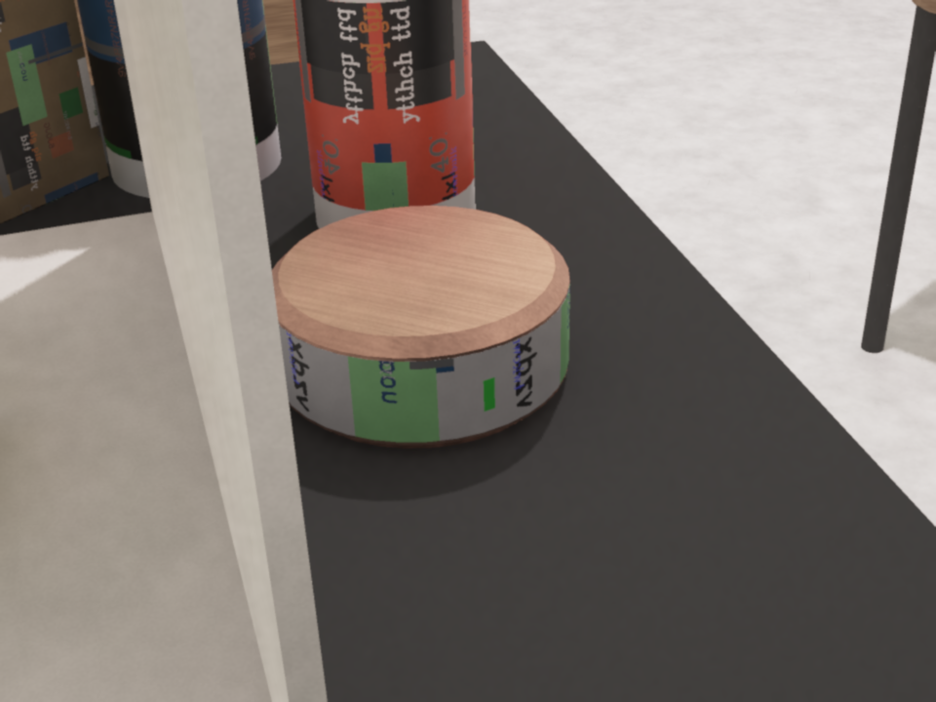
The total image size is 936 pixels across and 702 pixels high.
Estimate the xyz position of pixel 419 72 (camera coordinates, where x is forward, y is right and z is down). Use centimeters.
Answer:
(39.7, -1.6, -9.0)

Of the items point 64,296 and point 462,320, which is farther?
point 64,296

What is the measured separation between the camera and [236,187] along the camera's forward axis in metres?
0.144

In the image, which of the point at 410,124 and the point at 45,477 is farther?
the point at 410,124

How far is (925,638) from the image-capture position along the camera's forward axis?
0.265 m

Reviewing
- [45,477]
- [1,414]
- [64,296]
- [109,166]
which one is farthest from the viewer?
[109,166]

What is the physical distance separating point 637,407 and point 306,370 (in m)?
0.092

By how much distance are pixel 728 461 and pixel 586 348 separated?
0.066m

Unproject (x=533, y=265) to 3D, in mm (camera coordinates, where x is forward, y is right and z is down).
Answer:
(340, 18, -24)

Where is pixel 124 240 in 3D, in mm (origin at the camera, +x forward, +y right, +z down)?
(427, -119, -38)

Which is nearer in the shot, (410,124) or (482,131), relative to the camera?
(410,124)

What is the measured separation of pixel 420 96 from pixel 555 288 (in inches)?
4.06

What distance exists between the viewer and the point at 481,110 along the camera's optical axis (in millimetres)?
539

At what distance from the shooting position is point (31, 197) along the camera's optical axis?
0.461 meters

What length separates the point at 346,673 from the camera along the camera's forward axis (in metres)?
0.261

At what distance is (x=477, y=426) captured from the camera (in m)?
0.323

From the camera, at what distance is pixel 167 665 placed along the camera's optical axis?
0.257 meters

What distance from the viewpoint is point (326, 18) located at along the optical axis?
1.276 ft

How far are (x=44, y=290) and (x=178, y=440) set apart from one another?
10.4 cm

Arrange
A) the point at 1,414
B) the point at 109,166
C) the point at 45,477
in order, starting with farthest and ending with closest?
the point at 109,166 > the point at 1,414 > the point at 45,477

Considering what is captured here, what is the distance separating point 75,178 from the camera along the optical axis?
1.559 feet

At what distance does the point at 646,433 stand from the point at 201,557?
12.2 centimetres

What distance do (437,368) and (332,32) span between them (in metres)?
0.137
